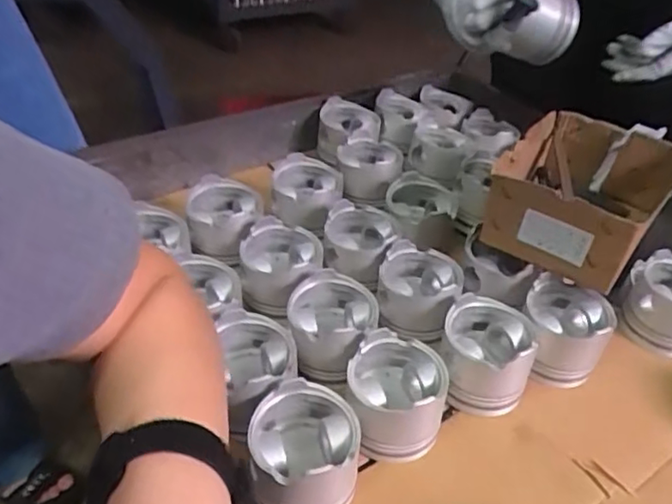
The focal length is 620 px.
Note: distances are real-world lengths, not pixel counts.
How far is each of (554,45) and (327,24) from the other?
2099 mm

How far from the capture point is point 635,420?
0.624 meters

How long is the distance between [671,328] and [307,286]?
0.416 m

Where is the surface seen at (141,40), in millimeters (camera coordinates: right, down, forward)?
(-333, -362, 1092)

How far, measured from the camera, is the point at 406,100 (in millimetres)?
1039

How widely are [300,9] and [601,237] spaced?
7.750 feet

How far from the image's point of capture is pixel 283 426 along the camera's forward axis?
21.86 inches

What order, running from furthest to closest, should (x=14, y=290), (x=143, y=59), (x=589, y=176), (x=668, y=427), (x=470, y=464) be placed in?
(x=143, y=59) > (x=589, y=176) > (x=668, y=427) > (x=470, y=464) > (x=14, y=290)

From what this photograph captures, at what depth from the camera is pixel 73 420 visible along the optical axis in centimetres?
115.3

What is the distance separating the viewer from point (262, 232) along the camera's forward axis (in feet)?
2.380

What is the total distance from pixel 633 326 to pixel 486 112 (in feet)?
1.557

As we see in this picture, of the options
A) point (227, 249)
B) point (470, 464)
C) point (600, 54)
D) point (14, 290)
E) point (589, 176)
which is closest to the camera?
point (14, 290)

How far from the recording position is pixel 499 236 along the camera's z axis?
0.688 meters

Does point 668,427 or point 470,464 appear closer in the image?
point 470,464

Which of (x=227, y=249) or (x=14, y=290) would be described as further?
(x=227, y=249)

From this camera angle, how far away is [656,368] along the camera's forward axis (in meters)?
0.685

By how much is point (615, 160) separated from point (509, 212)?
0.221m

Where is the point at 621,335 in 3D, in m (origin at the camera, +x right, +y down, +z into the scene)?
(0.337, 0.098, 0.712)

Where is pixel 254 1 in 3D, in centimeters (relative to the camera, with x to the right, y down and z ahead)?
(-32.0, -99.0, 250.4)

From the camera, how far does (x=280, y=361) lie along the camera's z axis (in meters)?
0.578

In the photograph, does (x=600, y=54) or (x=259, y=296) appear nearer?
(x=259, y=296)

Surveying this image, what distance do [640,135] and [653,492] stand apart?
0.421 m

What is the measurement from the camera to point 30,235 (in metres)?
0.266
